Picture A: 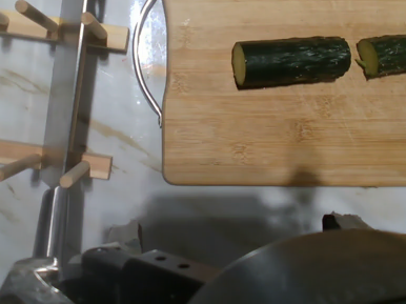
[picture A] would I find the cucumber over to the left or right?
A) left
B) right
B) right
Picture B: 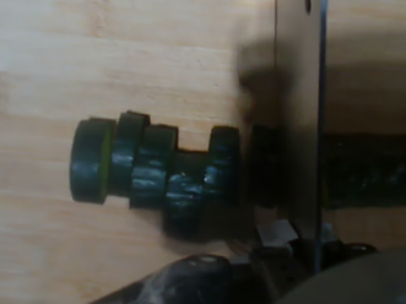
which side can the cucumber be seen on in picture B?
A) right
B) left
B) left
